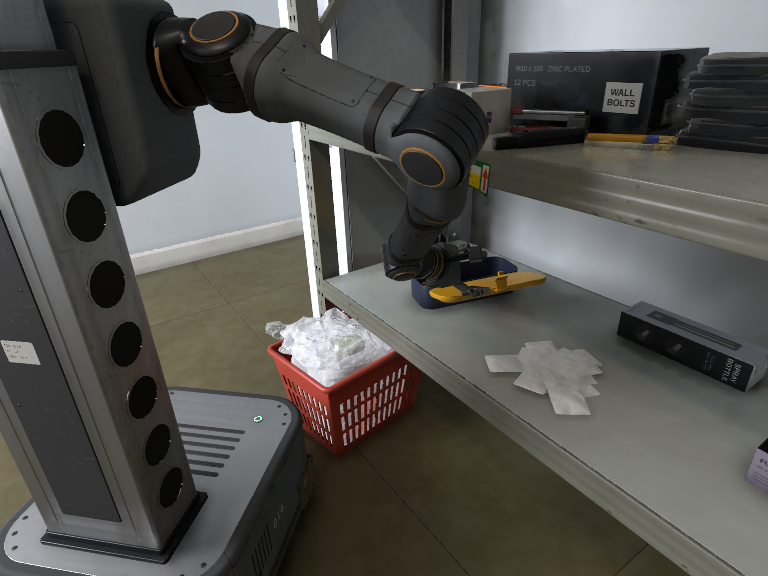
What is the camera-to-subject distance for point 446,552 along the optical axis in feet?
3.297

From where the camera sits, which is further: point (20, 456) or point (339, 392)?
point (339, 392)

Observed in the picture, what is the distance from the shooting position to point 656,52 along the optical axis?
687 mm

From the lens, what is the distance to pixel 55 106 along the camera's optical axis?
516mm

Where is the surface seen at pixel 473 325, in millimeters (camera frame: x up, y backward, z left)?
(-83, -1092, -199)

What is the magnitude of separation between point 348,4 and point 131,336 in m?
0.936

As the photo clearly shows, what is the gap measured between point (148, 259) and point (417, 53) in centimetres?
165.7

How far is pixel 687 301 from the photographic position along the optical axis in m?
1.152

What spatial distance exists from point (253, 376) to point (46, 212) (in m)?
1.122

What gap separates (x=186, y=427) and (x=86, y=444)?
0.354m

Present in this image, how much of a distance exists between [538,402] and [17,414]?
0.783 metres

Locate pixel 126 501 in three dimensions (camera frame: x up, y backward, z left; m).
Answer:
(-0.304, -0.700, 0.367)

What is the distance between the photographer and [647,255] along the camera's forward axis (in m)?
1.202

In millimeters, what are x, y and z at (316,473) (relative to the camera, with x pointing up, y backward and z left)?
(-455, -1204, 166)

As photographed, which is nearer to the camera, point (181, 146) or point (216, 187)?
point (181, 146)

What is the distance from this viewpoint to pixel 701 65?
0.645 m

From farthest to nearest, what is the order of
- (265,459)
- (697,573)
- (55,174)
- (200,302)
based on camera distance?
1. (200,302)
2. (265,459)
3. (697,573)
4. (55,174)

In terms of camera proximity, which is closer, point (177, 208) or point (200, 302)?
point (200, 302)

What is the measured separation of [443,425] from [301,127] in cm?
85.8

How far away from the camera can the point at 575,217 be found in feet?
4.402

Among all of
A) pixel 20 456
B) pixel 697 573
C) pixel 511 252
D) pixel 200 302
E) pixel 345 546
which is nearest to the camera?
pixel 697 573

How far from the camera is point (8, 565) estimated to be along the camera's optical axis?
744 mm

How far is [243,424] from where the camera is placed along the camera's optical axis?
100.7cm
